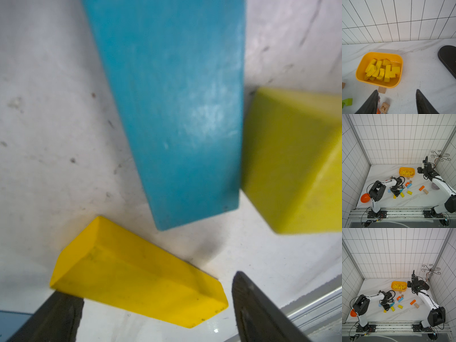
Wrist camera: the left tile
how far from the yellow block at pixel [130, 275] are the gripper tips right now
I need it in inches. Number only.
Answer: 1.1
